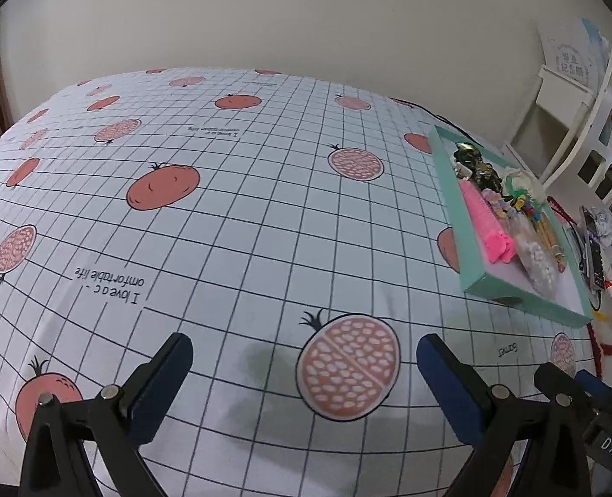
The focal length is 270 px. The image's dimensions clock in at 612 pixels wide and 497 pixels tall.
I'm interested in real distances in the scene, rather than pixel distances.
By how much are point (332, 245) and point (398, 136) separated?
0.256m

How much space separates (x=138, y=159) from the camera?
23.3 cm

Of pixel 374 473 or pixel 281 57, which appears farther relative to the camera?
pixel 281 57

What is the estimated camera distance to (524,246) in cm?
18.7

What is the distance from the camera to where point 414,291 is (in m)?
0.186

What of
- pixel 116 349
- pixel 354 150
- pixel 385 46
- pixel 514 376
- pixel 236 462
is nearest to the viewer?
pixel 236 462

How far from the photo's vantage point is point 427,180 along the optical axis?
29.1 cm

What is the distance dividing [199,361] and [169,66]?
0.740 metres

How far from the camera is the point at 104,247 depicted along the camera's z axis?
0.533ft

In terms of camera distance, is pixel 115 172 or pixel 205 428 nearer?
pixel 205 428

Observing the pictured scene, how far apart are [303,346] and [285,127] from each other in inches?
10.47

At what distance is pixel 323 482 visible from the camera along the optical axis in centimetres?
9.8

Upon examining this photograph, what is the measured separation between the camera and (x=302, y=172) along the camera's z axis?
25.3cm

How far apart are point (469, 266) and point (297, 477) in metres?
0.200

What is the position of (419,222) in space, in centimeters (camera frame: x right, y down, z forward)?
(10.9, -2.6, 23.7)

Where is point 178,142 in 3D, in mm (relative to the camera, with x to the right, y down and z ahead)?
(-144, -123, 260)

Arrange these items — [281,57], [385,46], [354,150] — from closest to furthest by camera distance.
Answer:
[354,150], [385,46], [281,57]

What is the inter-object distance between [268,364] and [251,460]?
0.057 meters

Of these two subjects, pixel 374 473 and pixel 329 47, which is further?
pixel 329 47

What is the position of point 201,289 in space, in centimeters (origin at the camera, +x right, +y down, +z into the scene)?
(-6.7, 2.6, 15.9)

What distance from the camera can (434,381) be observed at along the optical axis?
8.7cm

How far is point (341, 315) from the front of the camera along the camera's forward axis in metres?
0.165

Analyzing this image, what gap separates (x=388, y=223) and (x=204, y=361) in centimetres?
18.3
